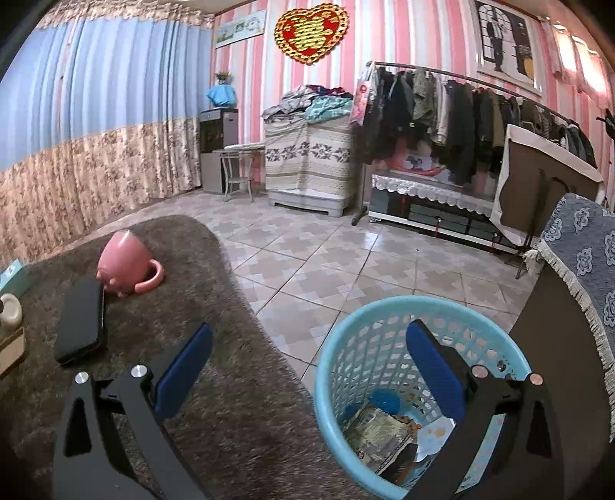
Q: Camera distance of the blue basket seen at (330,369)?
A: Approx. 7.6 inches
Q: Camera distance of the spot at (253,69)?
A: Approx. 81.1 inches
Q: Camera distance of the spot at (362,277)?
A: Approx. 47.7 inches
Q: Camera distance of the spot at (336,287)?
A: Approx. 44.5 inches
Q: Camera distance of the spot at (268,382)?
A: Approx. 7.0 inches
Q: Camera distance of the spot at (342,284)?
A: Approx. 45.4 inches
